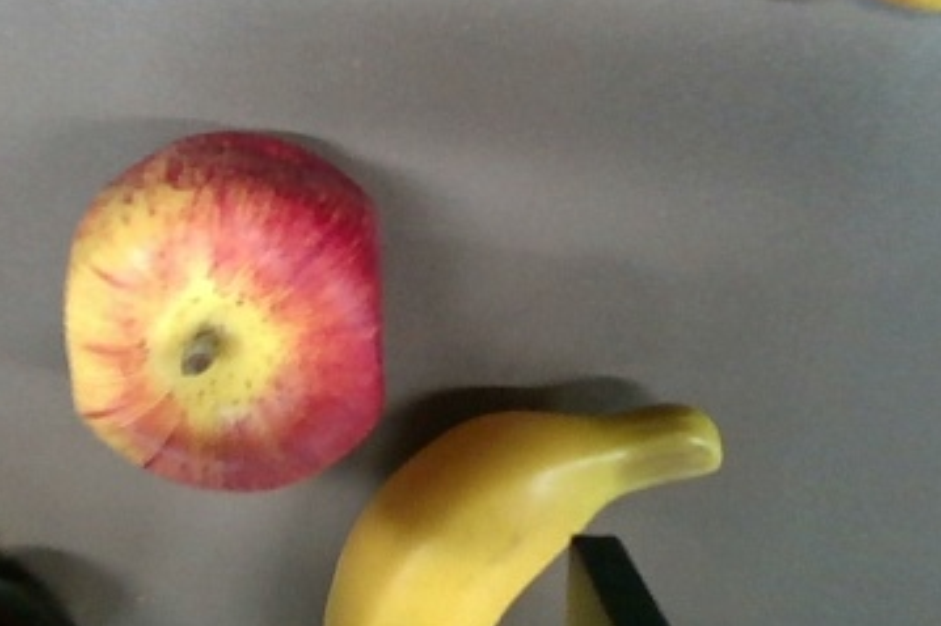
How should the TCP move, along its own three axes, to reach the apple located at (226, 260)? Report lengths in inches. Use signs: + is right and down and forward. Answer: -0.3, -2.0, 1.0
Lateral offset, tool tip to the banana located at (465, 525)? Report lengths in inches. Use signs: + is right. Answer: 1.6
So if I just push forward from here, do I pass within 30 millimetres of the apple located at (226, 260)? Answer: no
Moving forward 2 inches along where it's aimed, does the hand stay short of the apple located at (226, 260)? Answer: no
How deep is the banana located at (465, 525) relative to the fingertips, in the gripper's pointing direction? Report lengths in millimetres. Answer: 62
